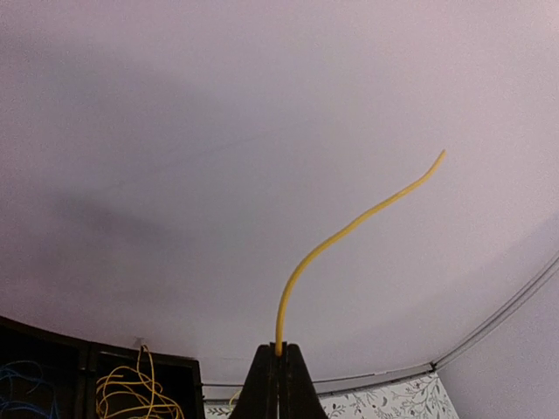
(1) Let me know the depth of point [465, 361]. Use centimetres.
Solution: 63.4 centimetres from the camera.
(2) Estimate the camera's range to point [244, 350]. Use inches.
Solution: 12.2 inches.
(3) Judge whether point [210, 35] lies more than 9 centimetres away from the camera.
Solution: Yes.
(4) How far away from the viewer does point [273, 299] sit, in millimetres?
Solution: It's 256 millimetres away.
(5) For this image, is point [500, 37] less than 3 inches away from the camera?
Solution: No.
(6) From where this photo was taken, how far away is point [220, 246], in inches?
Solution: Maybe 7.9 inches.
